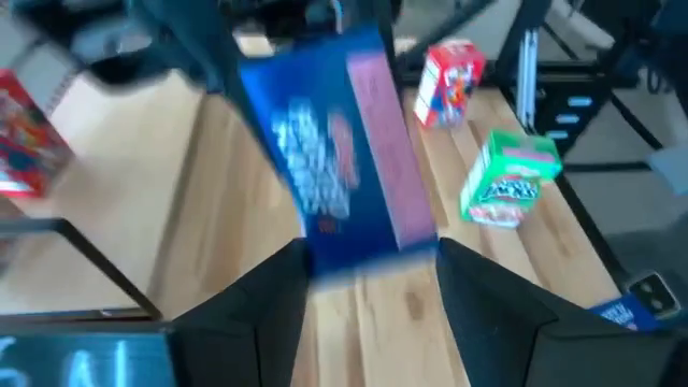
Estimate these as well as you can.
Question: Does the blue cereal box at (320, 90) have to move farther from or closer to the camera to get to the green cereal box at (517, 165)?
(A) farther
(B) closer
Answer: (A) farther

Question: For the green cereal box at (517, 165), the stationary target, which direction must the blue cereal box at (320, 90) be moved horizontally in the image?
(A) left
(B) right
Answer: (B) right

Question: Is the blue cereal box at (320, 90) narrow enough for the jaws at an opening of 0.054 meters?
(A) Yes
(B) No
Answer: (A) Yes

